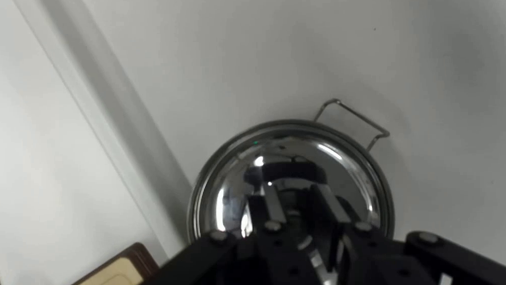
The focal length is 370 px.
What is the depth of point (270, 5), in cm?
20.9
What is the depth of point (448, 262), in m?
0.112
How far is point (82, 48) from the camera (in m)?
0.210
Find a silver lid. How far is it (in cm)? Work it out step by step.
Location: (323, 158)
Endpoints: (197, 181), (384, 177)
Apparent span = sqrt((384 - 197)**2 + (181 - 177)**2) = 187 px
Real span ~ 9.3 cm
Depth = focal length * real span / apparent span = 370 * 9.3 / 187 = 18.4 cm
